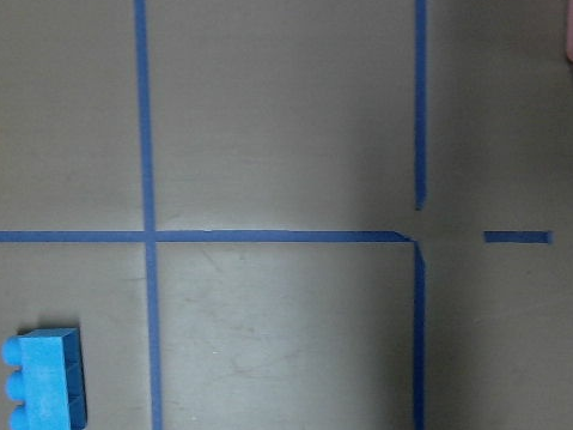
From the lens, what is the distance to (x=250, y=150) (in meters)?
0.490

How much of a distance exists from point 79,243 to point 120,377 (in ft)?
0.419

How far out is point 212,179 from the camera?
0.493 meters

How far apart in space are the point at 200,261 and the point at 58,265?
0.128 metres

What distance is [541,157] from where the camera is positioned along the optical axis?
479 millimetres

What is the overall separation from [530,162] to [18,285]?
46.8 centimetres

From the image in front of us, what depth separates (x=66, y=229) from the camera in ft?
1.643

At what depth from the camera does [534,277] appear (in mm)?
484

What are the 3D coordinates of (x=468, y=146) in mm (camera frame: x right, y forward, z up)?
(158, 481, 59)

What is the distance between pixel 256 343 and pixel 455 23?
0.327 metres

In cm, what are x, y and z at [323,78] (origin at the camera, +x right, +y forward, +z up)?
(3.2, 48.4, 11.7)

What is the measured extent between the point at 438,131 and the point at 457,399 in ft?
0.792

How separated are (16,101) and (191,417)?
12.67 inches

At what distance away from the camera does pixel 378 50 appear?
48.0 cm

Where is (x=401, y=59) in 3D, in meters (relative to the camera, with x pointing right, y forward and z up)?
(0.098, 0.480, 0.133)

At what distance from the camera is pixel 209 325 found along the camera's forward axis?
1.639 feet

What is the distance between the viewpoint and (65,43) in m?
0.492

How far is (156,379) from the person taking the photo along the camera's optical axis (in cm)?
50.5
